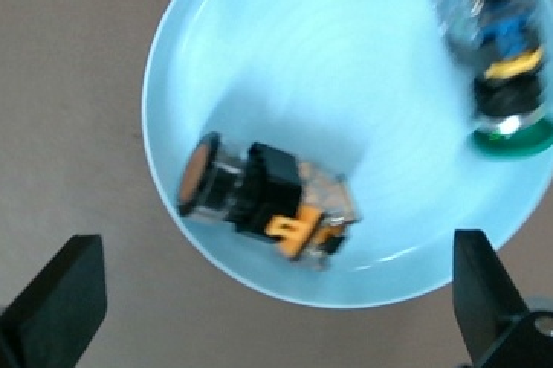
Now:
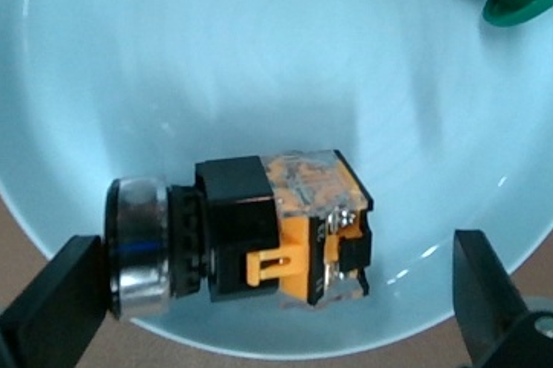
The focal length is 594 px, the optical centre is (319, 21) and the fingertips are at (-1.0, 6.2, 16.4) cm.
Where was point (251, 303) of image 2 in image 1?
[255, 243]
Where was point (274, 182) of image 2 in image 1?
[302, 178]
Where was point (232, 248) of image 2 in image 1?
[268, 207]
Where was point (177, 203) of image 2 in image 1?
[250, 166]
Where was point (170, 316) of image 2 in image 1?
[196, 226]
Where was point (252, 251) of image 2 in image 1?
[280, 215]
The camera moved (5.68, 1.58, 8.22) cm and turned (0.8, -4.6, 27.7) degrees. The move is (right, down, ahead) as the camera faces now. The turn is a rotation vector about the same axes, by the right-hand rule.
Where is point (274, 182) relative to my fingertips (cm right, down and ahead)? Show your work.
In image 1: (302, 178)
Lens distortion: small
Without the rotation = (302, 178) rotated by (-0.8, 4.6, -27.7) degrees = (426, 166)
Parallax in x = 426 - 274 = 152 px
Pixels from centre = 426 - 319 = 107 px
Depth = (focal length * move right - pixels from centre * move ahead) / parallax = (594 * 5.68 - 107 * 8.22) / 152 = (3373.92 - 879.54) / 152 = 2494.38 / 152 = 16.4 cm
Right of the camera = (x - centre x) * depth / focal length = (274 - 319) * 16.4 / 594 = -1.2 cm
Down from the camera = (y - centre y) * depth / focal length = (182 - 21) * 16.4 / 594 = 4.4 cm
Offset = (right, down, depth) - fingertips = (-1.2, 4.4, 16.4) - (-1.0, 6.2, 16.4) = (-0.2, -1.8, 0.0) cm
Between the fingers? maybe
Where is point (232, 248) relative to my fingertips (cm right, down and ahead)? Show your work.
In image 1: (268, 207)
Lens distortion: small
Without the rotation = (268, 207) rotated by (-0.8, 4.6, -27.7) degrees = (409, 207)
Parallax in x = 409 - 232 = 177 px
Pixels from centre = 409 - 319 = 90 px
Depth = (focal length * move right - pixels from centre * move ahead) / parallax = (594 * 5.68 - 90 * 8.22) / 177 = (3373.92 - 739.8) / 177 = 2634.12 / 177 = 14.9 cm
Right of the camera = (x - centre x) * depth / focal length = (232 - 319) * 14.9 / 594 = -2.2 cm
Down from the camera = (y - centre y) * depth / focal length = (248 - 21) * 14.9 / 594 = 5.7 cm
Offset = (right, down, depth) - fingertips = (-2.2, 5.7, 14.9) - (-1.0, 6.2, 16.4) = (-1.2, -0.5, -1.5) cm
Between the fingers? yes
